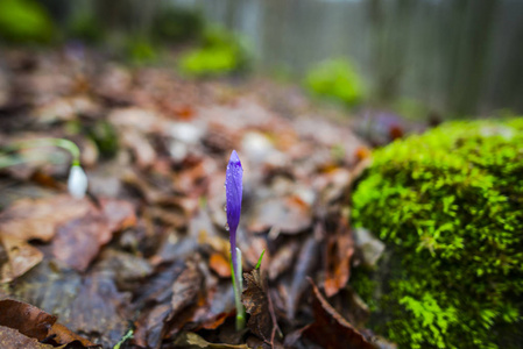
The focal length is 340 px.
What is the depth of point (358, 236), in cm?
19.3
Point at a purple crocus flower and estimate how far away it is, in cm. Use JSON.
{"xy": [233, 200], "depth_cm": 14.6}
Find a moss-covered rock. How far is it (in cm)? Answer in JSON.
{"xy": [216, 55], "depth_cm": 115.1}
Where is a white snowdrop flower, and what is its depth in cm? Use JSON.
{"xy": [77, 182], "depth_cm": 23.1}
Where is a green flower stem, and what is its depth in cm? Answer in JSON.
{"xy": [238, 291], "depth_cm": 16.0}
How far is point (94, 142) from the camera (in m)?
0.298
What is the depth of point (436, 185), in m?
0.178
